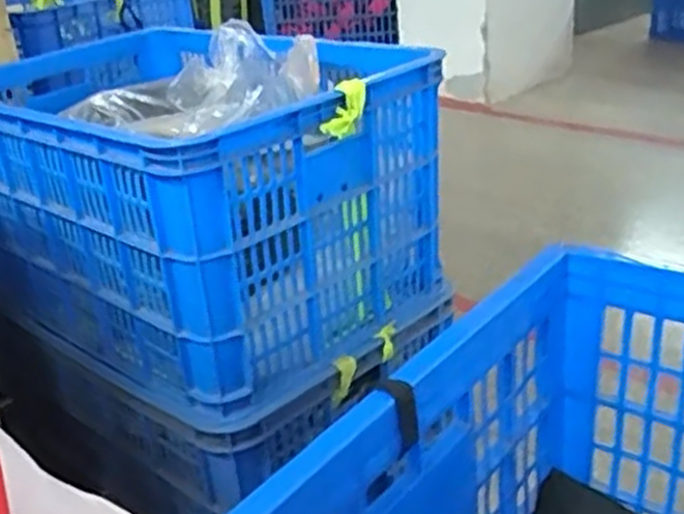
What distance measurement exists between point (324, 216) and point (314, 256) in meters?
0.045

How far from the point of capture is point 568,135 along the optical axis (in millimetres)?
2327

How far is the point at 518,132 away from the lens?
93.90 inches

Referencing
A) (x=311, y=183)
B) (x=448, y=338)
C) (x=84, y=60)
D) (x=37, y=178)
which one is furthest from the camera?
(x=84, y=60)

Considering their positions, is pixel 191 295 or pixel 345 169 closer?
pixel 191 295

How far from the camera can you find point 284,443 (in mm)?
895

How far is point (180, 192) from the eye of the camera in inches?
29.33

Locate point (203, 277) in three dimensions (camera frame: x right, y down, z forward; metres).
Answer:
(-0.133, 0.019, 0.782)

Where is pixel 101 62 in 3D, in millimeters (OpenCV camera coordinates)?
(-392, -318, 1314)

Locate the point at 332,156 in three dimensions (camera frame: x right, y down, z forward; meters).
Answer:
(-0.010, -0.104, 0.855)

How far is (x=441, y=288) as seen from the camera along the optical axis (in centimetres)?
104.6

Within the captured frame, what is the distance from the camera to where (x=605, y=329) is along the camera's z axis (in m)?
0.883

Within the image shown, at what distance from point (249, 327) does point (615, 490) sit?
0.449m

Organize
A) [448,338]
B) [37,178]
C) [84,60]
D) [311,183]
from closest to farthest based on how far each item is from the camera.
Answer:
[448,338]
[311,183]
[37,178]
[84,60]

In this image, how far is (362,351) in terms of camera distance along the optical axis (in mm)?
966

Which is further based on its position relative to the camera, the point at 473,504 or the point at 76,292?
the point at 76,292

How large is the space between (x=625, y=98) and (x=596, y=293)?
6.917 ft

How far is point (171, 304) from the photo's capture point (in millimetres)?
812

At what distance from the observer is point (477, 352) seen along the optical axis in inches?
30.30

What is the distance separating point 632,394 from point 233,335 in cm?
42.5

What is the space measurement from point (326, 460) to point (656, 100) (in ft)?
7.856

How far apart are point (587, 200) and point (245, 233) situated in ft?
4.729

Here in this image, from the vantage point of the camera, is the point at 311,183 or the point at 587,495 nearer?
the point at 311,183
